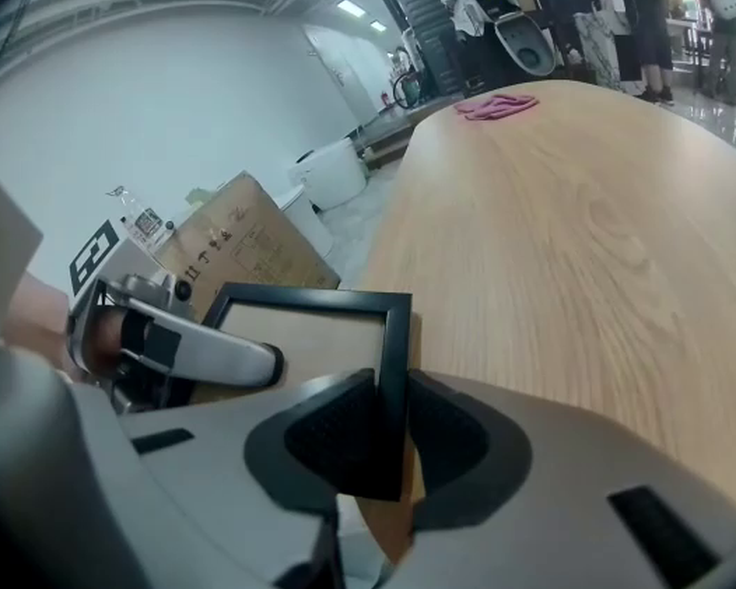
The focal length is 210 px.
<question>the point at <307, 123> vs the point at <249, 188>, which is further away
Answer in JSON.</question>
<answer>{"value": "point at <307, 123>"}</answer>
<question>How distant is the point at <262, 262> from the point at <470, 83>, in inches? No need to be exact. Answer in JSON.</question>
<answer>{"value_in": 86}</answer>
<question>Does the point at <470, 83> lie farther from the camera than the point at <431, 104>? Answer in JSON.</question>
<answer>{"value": false}</answer>
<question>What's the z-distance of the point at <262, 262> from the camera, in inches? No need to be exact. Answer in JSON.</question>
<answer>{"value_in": 28}</answer>
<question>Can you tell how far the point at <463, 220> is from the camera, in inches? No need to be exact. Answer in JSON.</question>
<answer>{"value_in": 7}</answer>
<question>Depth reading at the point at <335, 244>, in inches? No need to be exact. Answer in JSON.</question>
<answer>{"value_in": 54}</answer>
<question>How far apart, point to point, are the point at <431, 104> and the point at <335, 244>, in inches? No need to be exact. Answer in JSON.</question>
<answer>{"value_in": 76}</answer>
